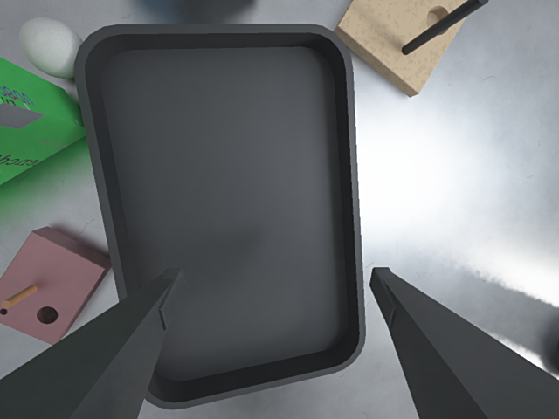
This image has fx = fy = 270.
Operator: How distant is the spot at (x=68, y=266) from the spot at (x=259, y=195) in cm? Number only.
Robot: 14.2
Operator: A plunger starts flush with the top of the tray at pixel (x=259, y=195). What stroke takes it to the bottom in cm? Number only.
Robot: 2.2
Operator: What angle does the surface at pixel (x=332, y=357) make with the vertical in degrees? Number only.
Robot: 0
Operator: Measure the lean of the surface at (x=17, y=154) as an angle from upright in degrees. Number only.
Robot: 0
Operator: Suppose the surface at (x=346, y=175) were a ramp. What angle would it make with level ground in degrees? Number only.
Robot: 90
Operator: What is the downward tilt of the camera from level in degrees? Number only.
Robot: 77
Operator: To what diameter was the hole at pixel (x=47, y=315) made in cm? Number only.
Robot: 1.3
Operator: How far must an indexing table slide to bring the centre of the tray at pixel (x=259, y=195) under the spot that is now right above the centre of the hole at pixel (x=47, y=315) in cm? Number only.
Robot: 14.8
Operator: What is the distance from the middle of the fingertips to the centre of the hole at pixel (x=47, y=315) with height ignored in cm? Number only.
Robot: 15.5
